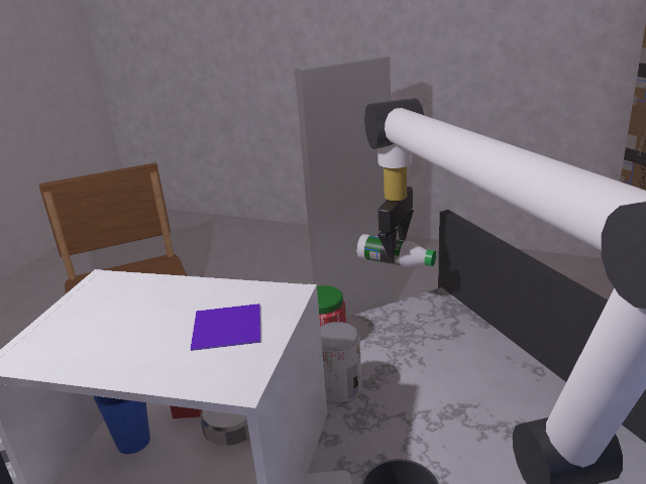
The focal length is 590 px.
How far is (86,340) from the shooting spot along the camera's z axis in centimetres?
73.6

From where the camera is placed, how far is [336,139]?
7.674 ft

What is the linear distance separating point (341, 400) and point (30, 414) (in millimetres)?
439

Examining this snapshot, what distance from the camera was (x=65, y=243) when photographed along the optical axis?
2.239m

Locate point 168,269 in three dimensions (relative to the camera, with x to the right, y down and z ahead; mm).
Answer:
(-604, 108, 2319)

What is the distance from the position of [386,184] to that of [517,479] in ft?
1.703

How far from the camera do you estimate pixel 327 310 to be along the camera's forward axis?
3.345 ft

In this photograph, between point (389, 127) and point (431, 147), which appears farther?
point (389, 127)

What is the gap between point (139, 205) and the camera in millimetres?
2299

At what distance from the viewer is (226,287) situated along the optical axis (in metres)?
0.827

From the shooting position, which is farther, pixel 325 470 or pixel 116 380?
pixel 325 470

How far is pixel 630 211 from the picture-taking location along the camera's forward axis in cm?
42.1

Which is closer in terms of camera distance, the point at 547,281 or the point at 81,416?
the point at 81,416

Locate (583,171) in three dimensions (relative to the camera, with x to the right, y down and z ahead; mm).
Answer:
(234, -63, 534)

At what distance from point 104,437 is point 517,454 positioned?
593 millimetres

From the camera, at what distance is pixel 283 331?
724 mm

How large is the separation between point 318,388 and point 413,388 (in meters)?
0.186
